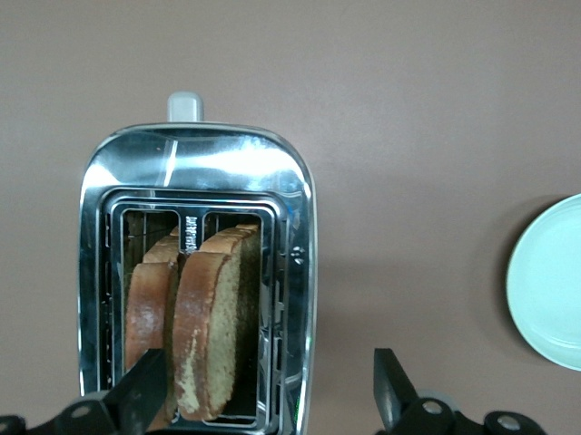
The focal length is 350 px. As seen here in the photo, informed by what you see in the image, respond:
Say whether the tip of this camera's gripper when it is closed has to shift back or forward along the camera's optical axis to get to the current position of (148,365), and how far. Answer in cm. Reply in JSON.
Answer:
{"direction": "back", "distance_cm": 3.2}

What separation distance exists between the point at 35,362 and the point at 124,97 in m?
0.34

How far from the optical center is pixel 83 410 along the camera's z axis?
4.04 inches

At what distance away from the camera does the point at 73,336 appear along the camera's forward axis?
0.42m

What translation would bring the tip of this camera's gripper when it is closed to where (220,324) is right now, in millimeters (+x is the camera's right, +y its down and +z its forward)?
(-30, -5, 31)

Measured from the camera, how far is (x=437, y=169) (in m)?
0.39

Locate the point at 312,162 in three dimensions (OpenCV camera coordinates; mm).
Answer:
(21, -65, 391)

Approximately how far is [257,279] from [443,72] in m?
0.31

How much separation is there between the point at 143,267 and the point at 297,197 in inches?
3.87

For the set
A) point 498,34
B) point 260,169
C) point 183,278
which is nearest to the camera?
point 183,278

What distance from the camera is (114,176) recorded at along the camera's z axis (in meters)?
0.21

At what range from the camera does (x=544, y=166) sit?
0.38 metres

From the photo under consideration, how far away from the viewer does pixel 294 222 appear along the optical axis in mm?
217

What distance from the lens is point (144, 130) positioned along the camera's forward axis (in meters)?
0.21

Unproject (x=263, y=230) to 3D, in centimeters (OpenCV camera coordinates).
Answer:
(-1.8, 0.6, 21.9)

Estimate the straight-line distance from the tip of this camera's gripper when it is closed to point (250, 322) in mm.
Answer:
76

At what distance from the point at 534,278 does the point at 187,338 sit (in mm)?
384

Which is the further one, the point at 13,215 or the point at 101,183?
the point at 13,215

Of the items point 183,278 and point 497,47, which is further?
point 497,47

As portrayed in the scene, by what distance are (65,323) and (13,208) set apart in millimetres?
147

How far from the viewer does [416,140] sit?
386 mm

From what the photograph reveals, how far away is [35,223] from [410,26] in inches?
18.81

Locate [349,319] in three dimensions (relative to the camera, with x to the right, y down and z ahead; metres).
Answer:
(0.065, 0.113, 0.405)

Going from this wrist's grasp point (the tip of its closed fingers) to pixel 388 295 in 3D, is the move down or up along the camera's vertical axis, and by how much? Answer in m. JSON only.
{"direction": "down", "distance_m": 0.023}

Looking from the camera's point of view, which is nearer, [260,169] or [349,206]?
[260,169]

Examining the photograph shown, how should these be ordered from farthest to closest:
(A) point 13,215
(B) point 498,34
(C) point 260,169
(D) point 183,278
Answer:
1. (A) point 13,215
2. (B) point 498,34
3. (C) point 260,169
4. (D) point 183,278

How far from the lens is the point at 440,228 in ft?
1.29
